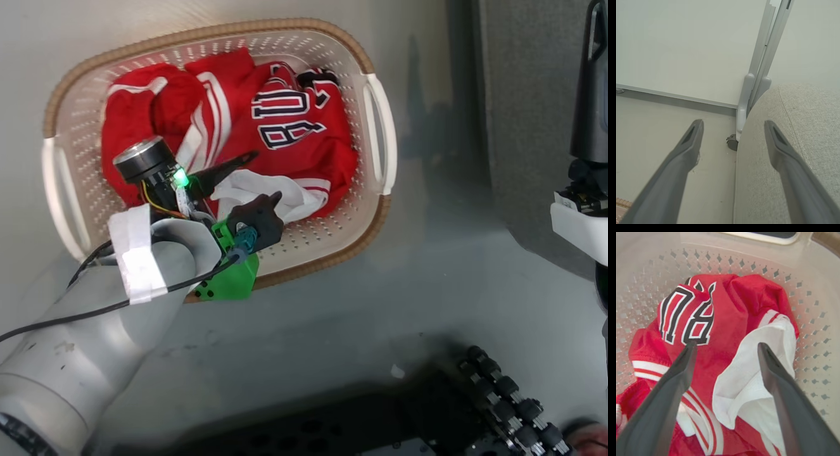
distance from the jersey seen at (723, 325) to the spot at (704, 338) is roughly 0.021 m
The spot at (628, 321) lies at roughly 0.155 m from the camera.
The distance between the lens and the jersey seen at (723, 325) is 0.144 m.
The estimated depth of the spot at (708, 299) from the camera is 0.153 m.
